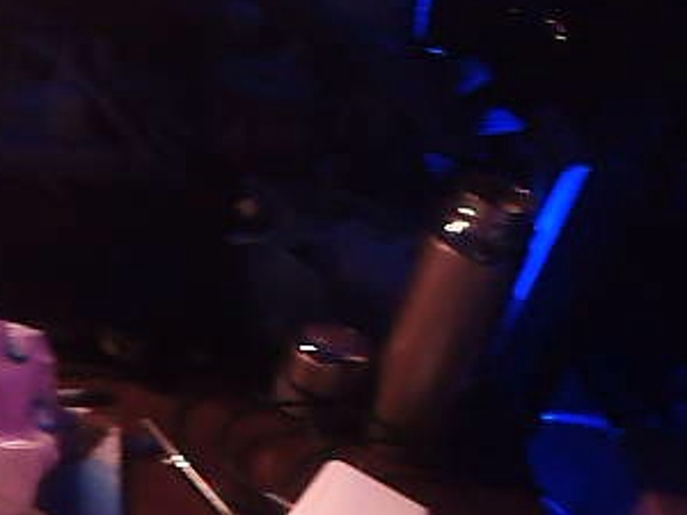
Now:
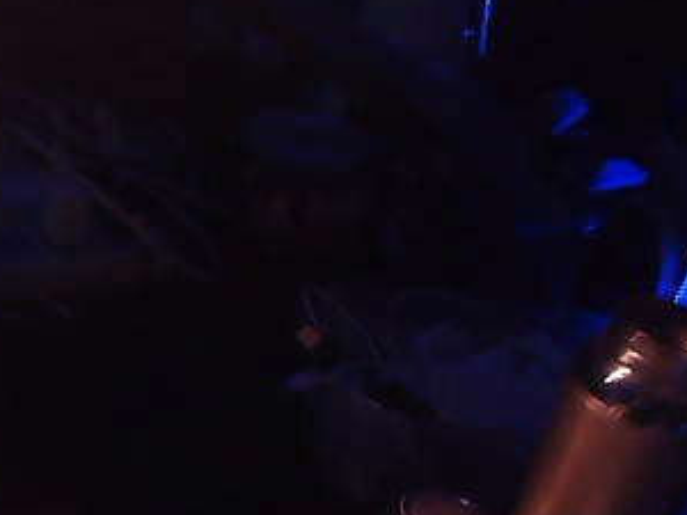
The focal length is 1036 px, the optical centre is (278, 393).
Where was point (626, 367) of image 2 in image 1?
[465, 220]
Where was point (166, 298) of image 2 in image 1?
[141, 191]
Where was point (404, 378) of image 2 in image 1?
[318, 244]
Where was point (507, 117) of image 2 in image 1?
[423, 73]
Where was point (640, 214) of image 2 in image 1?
[519, 157]
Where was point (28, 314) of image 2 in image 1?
[31, 189]
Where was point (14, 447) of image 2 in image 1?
[17, 273]
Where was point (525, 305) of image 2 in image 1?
[422, 215]
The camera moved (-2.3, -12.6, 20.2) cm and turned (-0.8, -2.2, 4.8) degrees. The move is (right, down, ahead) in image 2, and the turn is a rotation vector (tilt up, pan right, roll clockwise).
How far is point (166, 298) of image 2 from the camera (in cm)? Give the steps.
Match in image 1: (141, 191)
Lens distortion: small
Without the rotation = (141, 191) rotated by (0.8, 2.2, -4.8) degrees = (164, 187)
Disparity in y = 187 - 298 = -111 px
Pixels from centre = 187 - 393 = -206 px
Depth = (focal length · move down - pixels from centre · move ahead) / disparity = (1036 · (-12.6) - (-206) · 20.2) / (-111) = (-13053.6 - (-4161.2)) / (-111) = -8892.4 / (-111) = 80.1 cm
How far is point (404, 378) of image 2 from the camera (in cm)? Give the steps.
Match in image 1: (318, 244)
Lens distortion: small
Without the rotation = (318, 244) rotated by (0.8, 2.2, -4.8) degrees = (345, 224)
Disparity in y = 224 - 378 = -154 px
Pixels from centre = 224 - 393 = -169 px
Depth = (focal length · move down - pixels from centre · move ahead) / disparity = (1036 · (-12.6) - (-169) · 20.2) / (-154) = (-13053.6 - (-3413.8)) / (-154) = -9639.8 / (-154) = 62.6 cm
